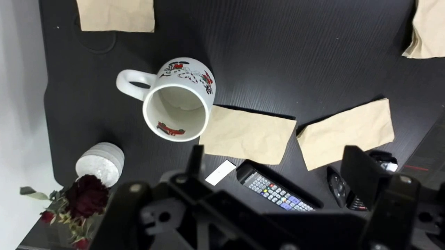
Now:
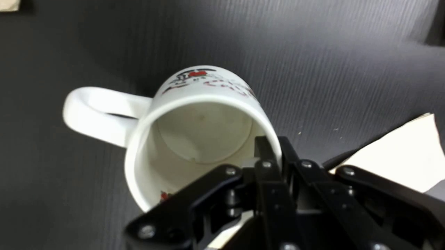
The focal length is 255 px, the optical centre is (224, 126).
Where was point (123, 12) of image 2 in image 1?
[202, 29]
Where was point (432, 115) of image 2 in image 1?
[387, 99]
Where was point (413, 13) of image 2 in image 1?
[381, 34]
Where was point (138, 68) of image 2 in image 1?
[207, 58]
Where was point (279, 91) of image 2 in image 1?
[286, 76]
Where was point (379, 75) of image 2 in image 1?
[353, 71]
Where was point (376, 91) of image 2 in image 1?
[350, 80]
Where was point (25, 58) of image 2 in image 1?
[152, 51]
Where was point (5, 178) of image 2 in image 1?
[137, 109]
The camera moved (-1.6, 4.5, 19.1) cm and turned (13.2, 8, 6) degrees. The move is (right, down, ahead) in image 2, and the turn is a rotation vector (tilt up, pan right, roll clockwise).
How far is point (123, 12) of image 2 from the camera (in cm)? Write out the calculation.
Match in image 1: (202, 29)
Lens distortion: small
With the camera's turn undone = (202, 29) rotated by (-13.2, -8, -6) degrees = (161, 95)
Disparity in y = 95 - 12 = 83 px
Pixels from centre = 95 - 126 = -31 px
Depth = (focal length · move down - pixels from centre · move ahead) / disparity = (255 · 4.5 - (-31) · 19.1) / 83 = (1147.5 - (-592.1)) / 83 = 1739.6 / 83 = 21.0 cm
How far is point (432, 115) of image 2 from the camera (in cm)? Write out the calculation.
Match in image 1: (387, 99)
Lens distortion: small
With the camera's turn undone = (387, 99) rotated by (-13.2, -8, -6) degrees = (340, 144)
Disparity in x = 340 - 432 = -92 px
Pixels from centre = 340 - 224 = 116 px
Depth = (focal length · move right - pixels from centre · move ahead) / disparity = (255 · (-1.6) - 116 · 19.1) / (-92) = (-408 - 2215.6) / (-92) = -2623.6 / (-92) = 28.5 cm
